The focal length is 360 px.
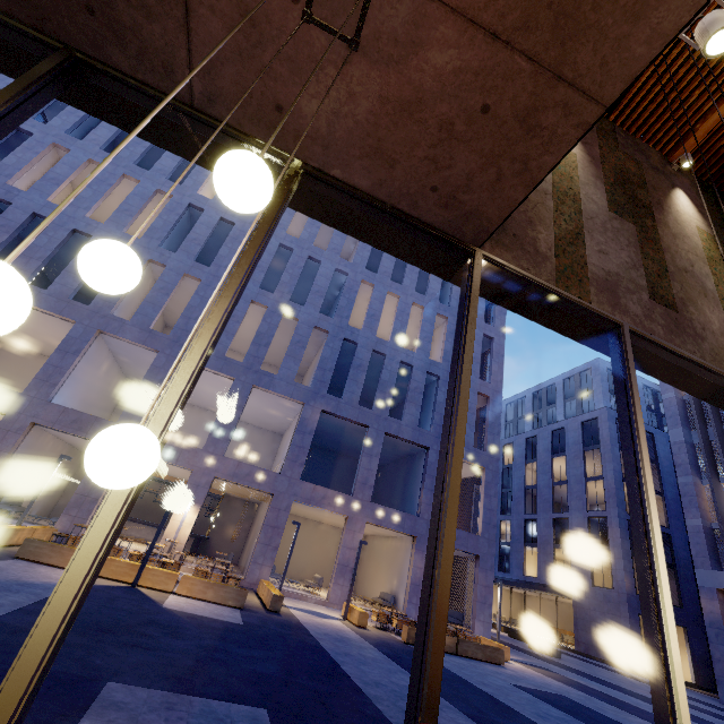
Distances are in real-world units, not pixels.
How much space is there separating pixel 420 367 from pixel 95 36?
72.8 feet

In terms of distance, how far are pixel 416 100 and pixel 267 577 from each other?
18672 mm

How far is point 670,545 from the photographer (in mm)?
31438

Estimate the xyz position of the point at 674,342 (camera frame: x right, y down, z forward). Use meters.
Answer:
(3.80, -0.24, 4.40)

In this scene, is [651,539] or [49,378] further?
[49,378]

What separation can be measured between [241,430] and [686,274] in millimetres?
25740

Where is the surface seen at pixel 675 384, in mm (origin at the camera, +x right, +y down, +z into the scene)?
(4316, 303, 4977)

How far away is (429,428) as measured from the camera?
23.0m

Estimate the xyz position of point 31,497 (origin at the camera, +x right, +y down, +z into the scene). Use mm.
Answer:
(-16539, 6757, 18094)

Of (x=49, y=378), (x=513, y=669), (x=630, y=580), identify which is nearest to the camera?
(x=513, y=669)

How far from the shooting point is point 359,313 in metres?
28.9

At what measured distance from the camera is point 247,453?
25.8m

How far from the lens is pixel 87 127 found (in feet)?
77.3

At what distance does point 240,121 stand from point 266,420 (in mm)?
23057

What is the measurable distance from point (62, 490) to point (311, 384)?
52.1 ft

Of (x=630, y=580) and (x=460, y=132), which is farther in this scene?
(x=630, y=580)

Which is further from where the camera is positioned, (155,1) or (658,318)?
(658,318)

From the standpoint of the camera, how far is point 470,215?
351cm

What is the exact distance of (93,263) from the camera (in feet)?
4.05

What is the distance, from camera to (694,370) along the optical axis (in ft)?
15.0

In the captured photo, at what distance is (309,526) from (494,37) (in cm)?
2706

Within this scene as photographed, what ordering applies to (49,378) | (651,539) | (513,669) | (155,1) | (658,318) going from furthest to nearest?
(49,378)
(513,669)
(658,318)
(651,539)
(155,1)

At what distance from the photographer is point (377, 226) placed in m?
3.88
